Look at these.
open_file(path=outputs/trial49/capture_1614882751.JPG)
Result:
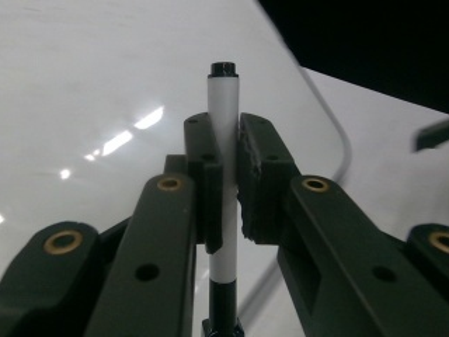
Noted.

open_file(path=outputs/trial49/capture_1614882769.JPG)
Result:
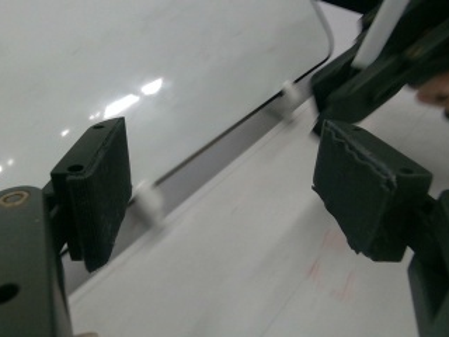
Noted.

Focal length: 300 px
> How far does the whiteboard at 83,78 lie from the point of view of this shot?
183 mm
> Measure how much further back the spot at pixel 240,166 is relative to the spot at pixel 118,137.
162 mm
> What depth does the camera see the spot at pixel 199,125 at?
225 mm
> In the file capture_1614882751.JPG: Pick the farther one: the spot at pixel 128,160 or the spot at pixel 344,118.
the spot at pixel 344,118
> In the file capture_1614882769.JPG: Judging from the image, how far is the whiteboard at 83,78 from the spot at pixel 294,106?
203 mm
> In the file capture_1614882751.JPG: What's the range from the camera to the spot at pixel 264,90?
287 mm
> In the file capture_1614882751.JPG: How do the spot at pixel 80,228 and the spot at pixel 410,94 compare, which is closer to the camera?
the spot at pixel 80,228
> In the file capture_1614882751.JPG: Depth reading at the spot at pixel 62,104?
182 mm
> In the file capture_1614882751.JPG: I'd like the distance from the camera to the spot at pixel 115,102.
202 mm
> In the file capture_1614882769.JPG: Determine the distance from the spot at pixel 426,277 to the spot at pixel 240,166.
191 mm
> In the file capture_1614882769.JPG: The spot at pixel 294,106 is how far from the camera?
311 mm
